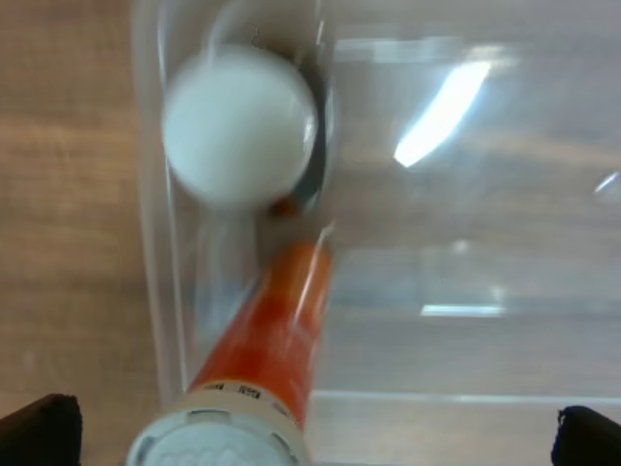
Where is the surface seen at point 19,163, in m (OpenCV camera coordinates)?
(-0.128, -0.030, 0.219)

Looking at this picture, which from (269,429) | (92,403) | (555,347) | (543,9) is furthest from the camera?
(92,403)

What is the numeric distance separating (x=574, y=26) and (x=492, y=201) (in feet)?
0.242

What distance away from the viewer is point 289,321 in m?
0.138

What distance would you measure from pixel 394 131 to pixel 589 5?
88 millimetres

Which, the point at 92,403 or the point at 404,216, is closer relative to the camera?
the point at 404,216

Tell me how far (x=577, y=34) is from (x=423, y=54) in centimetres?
6.0

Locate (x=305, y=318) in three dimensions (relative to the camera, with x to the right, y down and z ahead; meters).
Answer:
(-0.001, 0.026, 0.149)

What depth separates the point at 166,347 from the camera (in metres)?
0.234

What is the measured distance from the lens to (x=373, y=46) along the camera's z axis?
0.200 meters

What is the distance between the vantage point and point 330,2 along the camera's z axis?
0.650 feet

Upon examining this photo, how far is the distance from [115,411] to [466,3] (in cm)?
24.1

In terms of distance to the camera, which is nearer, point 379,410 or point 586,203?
point 586,203

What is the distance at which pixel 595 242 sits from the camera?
211 mm

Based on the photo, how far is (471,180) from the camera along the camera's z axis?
0.208m

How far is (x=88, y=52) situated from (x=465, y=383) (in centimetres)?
21.9

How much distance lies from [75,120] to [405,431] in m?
0.205

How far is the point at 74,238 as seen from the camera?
225mm

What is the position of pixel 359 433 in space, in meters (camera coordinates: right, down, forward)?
(0.024, 0.097, 0.237)

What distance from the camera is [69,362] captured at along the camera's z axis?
0.782 ft

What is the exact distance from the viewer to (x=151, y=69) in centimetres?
20.8

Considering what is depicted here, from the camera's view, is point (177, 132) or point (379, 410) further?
point (379, 410)

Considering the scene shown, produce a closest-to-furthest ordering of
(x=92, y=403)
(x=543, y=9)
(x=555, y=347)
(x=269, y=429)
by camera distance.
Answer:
(x=269, y=429) → (x=543, y=9) → (x=555, y=347) → (x=92, y=403)
